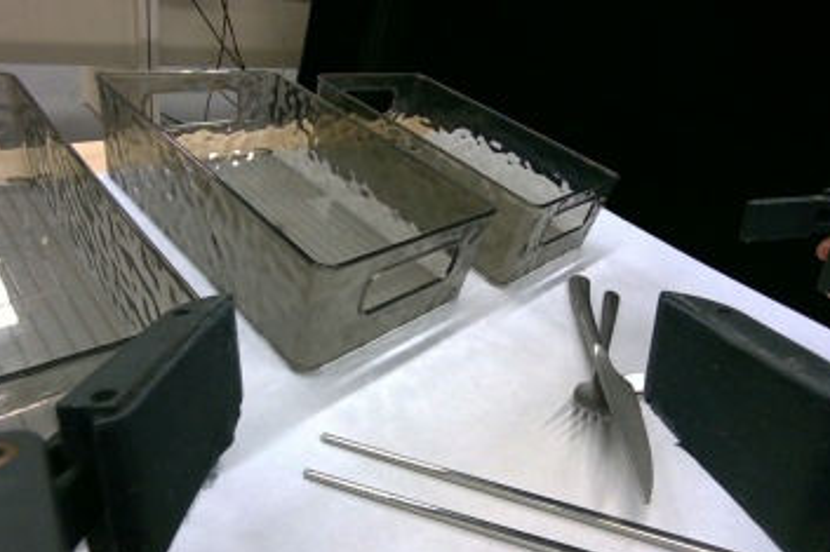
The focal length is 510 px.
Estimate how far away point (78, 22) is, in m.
1.254
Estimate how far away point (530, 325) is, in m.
0.377
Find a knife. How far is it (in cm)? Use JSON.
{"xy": [621, 395], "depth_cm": 31.5}
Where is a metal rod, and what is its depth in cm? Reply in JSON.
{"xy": [617, 524], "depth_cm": 25.7}
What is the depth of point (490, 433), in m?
0.286
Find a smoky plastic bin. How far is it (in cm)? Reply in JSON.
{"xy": [323, 226], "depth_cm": 41.3}
